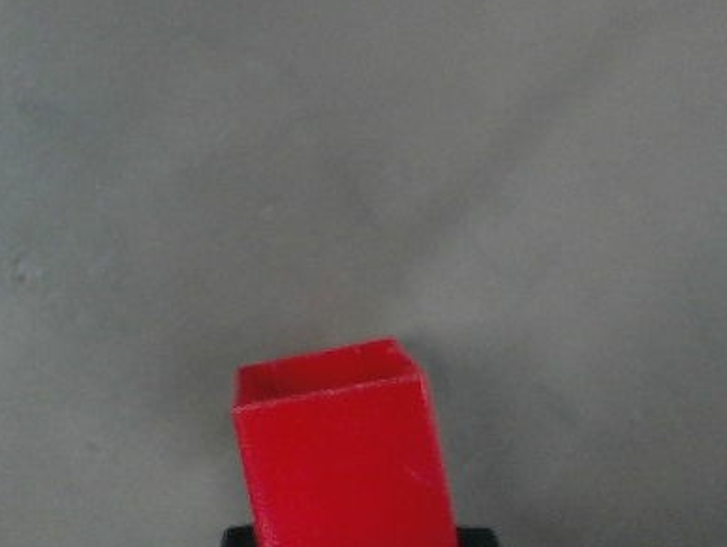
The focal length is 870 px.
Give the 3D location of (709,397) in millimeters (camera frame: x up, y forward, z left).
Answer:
(-26, 188, -72)

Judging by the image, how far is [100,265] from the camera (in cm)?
16.7

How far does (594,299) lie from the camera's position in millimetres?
182

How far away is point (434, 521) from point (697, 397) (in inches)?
3.12

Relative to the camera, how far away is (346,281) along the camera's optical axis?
0.571 ft

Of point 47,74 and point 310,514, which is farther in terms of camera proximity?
point 47,74

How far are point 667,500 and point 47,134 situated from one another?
0.482ft

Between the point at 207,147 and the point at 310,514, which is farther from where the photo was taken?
the point at 207,147

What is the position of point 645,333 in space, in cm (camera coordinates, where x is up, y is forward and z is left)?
(-1.2, 18.4, -5.7)

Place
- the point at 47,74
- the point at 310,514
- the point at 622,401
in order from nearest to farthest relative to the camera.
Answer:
1. the point at 310,514
2. the point at 47,74
3. the point at 622,401

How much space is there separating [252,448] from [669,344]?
0.096m

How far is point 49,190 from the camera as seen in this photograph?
164 millimetres

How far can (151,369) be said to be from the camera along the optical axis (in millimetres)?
170

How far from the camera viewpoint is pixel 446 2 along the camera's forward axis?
171 mm

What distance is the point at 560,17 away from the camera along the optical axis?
17.4cm

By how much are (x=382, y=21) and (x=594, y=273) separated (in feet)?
0.217

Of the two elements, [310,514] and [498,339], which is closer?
[310,514]

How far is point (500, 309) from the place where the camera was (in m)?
0.179

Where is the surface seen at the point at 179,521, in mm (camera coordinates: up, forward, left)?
(-50, 174, 37)

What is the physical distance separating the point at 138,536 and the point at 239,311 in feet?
0.165

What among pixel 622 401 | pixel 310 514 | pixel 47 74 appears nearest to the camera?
pixel 310 514

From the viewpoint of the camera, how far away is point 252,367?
0.517ft

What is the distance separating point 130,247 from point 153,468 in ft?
0.146
